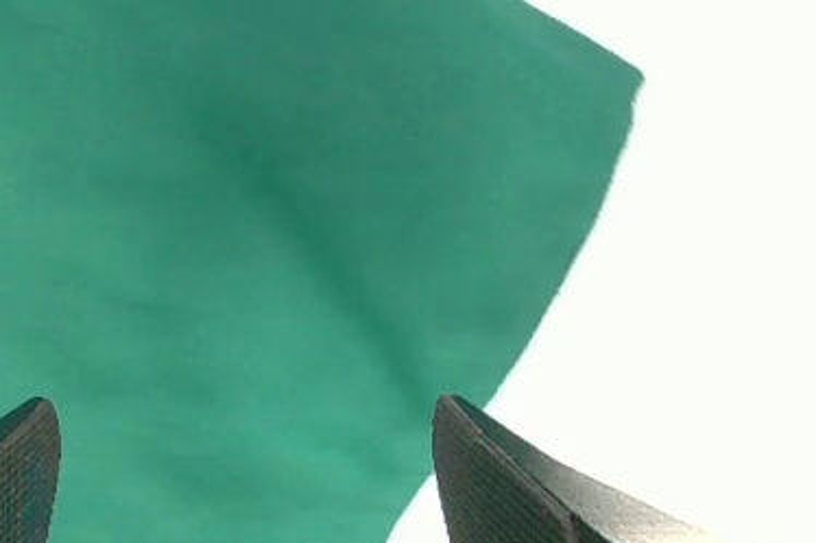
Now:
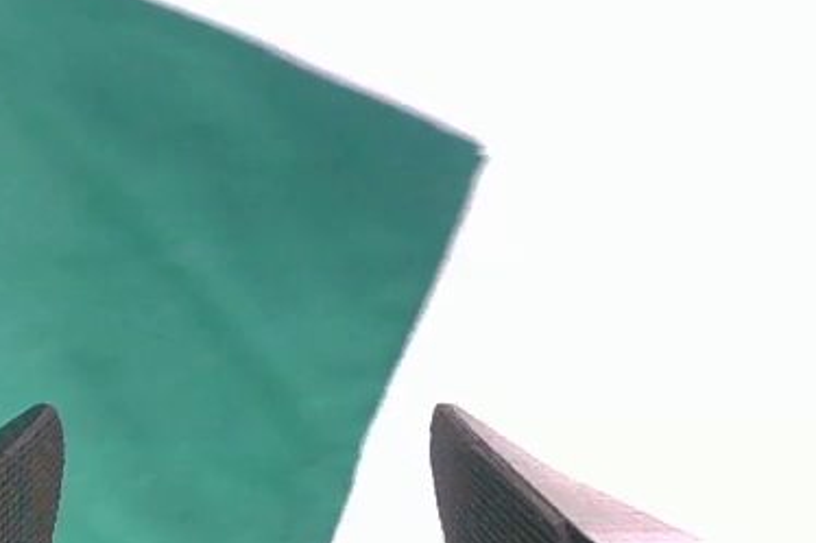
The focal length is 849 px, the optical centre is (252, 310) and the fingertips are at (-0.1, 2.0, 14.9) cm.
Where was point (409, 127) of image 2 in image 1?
[569, 39]
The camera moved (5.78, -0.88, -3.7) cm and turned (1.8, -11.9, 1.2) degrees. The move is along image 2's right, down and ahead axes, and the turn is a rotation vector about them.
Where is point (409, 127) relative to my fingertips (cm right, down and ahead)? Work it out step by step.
Match in image 1: (569, 39)
Lens distortion: small
With the camera's turn undone = (569, 39) rotated by (-1.8, 11.9, -1.2) degrees = (779, 32)
Disparity in x = 779 - 409 = 370 px
Pixels from centre = 779 - 252 = 527 px
Depth = (focal length × move right - pixels from centre × move ahead) / disparity = (849 × 5.78 - 527 × (-3.7)) / 370 = (4907.22 - (-1949.9)) / 370 = 6857.12 / 370 = 18.5 cm
Right of the camera = (x - centre x) × depth / focal length = (409 - 252) × 18.5 / 849 = 3.4 cm
Down from the camera = (y - centre y) × depth / focal length = (127 - 310) × 18.5 / 849 = -4.0 cm
Offset = (right, down, depth) - fingertips = (3.4, -4.0, 18.5) - (-0.1, 2.0, 14.9) = (3.5, -6.0, 3.6) cm
Would the fingertips close on that exact spot? no
